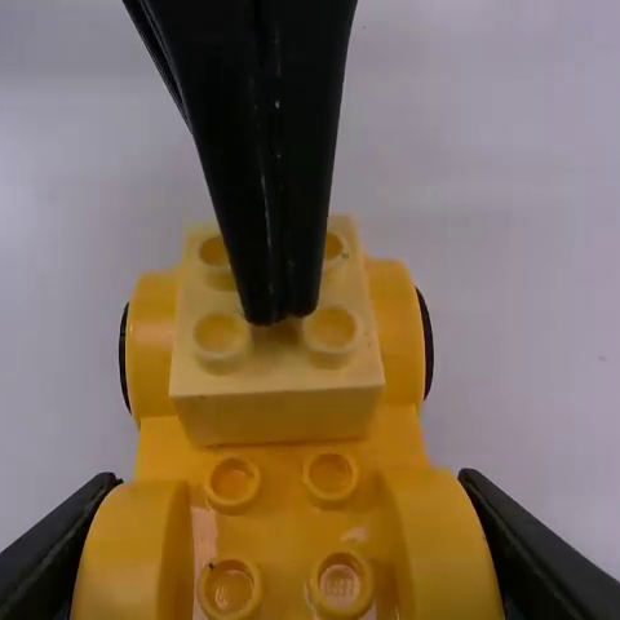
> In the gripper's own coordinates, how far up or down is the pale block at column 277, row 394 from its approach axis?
up: 2.9 centimeters
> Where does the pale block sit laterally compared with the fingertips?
left: 0.2 centimeters
